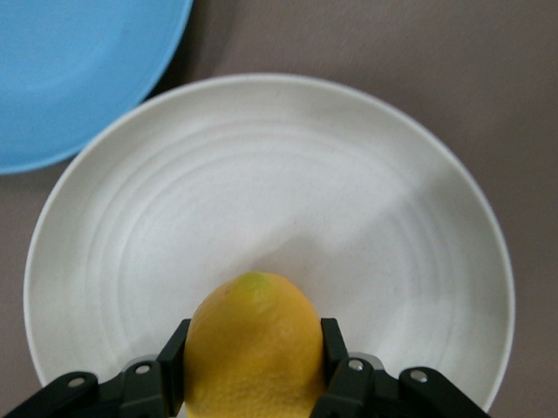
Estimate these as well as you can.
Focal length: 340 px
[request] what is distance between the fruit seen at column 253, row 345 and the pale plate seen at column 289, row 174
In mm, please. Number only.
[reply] 82
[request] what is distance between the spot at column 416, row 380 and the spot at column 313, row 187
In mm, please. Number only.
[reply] 94
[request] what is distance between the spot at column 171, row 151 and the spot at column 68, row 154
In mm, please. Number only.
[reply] 43
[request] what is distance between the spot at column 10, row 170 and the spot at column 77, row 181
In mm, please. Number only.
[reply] 33
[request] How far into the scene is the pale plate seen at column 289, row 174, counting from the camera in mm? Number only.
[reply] 167
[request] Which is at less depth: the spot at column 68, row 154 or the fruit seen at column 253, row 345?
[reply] fruit seen at column 253, row 345
